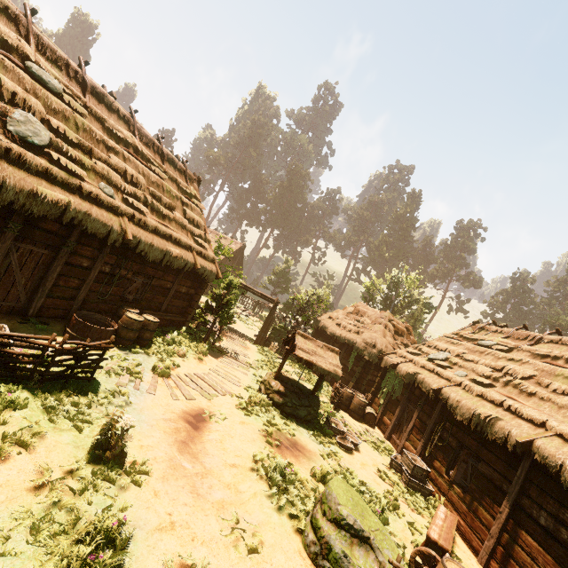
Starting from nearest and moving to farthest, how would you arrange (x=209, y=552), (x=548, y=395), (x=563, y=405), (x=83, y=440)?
(x=209, y=552), (x=83, y=440), (x=563, y=405), (x=548, y=395)

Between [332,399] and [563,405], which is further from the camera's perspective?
[332,399]

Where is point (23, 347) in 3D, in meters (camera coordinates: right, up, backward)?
(-4.85, -1.18, -5.29)

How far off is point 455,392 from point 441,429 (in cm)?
150

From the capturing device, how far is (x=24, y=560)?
309 cm

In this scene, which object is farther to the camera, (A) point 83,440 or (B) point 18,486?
(A) point 83,440

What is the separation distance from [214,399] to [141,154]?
34.1ft

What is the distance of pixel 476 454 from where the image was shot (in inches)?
364

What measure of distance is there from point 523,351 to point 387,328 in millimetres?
7712

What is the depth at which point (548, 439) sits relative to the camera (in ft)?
23.9

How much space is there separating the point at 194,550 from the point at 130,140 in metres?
13.0

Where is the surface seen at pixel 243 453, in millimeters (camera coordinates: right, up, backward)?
(-1003, -4197, -7051)

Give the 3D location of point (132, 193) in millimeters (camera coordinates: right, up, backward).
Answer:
(-5599, 3333, -10508)

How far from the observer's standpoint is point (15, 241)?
7.40 metres

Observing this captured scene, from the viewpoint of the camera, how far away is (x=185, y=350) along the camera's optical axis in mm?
11688

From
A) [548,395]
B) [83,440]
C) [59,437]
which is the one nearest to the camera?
[59,437]

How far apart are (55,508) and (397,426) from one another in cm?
1378

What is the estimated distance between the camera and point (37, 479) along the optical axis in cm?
400

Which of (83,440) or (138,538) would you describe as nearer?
(138,538)

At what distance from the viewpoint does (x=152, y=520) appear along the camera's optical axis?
442 cm

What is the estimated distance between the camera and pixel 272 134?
245ft

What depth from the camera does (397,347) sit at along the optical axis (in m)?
19.4

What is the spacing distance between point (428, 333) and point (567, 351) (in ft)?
240
